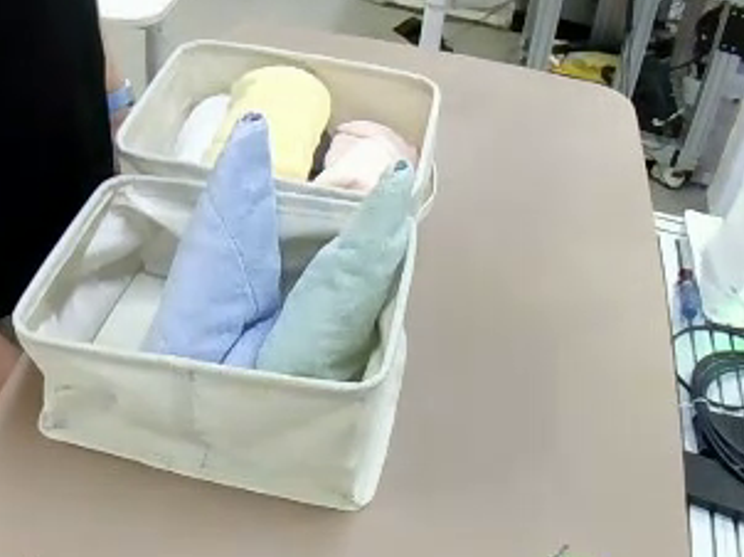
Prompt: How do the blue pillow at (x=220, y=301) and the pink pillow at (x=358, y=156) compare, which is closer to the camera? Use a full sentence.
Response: Weighing the blue pillow at (x=220, y=301) against the pink pillow at (x=358, y=156) for camera distance, the nearer is the blue pillow.

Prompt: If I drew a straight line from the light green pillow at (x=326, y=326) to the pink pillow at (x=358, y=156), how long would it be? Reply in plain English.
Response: Straight-line distance, the light green pillow at (x=326, y=326) to the pink pillow at (x=358, y=156): 229 millimetres.

